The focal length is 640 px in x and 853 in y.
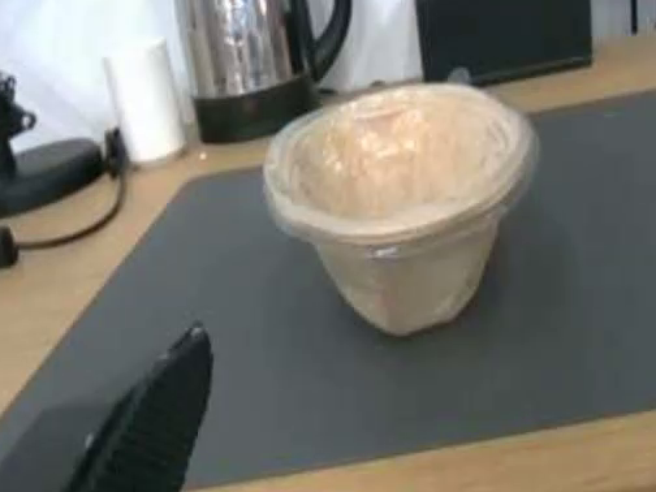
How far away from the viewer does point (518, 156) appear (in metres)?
0.296

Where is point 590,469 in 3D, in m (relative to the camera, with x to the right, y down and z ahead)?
(0.097, 0.062, 0.219)

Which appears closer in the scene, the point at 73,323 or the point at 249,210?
the point at 73,323

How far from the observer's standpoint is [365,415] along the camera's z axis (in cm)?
28.1

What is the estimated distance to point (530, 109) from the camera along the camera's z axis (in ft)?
2.003

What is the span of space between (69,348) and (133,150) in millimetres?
345

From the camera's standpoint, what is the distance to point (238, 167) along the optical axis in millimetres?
665

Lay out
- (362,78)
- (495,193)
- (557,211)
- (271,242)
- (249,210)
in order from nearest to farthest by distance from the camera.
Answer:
(495,193), (557,211), (271,242), (249,210), (362,78)

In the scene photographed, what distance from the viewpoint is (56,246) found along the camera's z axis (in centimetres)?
57.7

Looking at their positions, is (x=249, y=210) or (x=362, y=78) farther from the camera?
(x=362, y=78)

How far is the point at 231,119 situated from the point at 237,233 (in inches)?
10.13

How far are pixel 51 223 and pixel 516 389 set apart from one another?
0.516 m

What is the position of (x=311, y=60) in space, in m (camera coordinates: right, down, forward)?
(-0.016, -0.168, 0.780)

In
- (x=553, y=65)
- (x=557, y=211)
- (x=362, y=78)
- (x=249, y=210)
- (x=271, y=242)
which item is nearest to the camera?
(x=557, y=211)

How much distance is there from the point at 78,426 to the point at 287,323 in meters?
0.275

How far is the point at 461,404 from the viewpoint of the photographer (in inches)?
10.68

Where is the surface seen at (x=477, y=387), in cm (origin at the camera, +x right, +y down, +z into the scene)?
(6.8, 4.8, 27.7)

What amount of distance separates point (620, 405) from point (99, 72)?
0.814 m

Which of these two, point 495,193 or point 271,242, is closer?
point 495,193

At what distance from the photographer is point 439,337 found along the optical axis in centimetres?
31.9

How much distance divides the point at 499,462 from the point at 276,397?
0.117 metres

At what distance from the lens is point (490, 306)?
13.00 inches

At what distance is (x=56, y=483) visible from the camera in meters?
0.082
